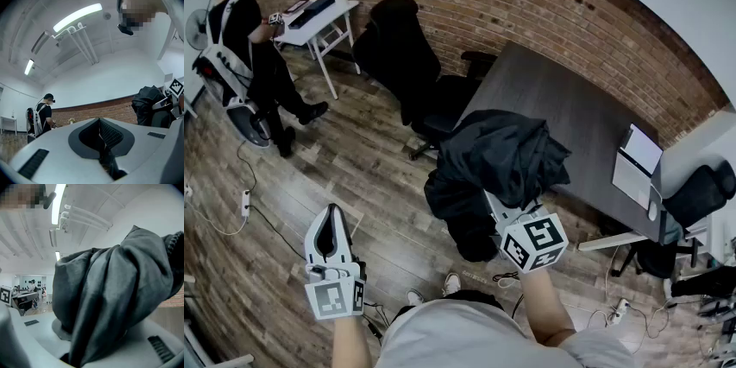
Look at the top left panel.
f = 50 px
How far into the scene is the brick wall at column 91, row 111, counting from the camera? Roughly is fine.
Around 145 centimetres
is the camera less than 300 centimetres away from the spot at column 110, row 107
Yes
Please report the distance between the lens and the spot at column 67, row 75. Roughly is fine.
Around 231 centimetres
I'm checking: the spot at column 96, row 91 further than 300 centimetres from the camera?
No
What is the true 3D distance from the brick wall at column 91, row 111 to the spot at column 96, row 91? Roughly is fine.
Around 60 centimetres
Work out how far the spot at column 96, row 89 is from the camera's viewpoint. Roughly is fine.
Around 149 centimetres
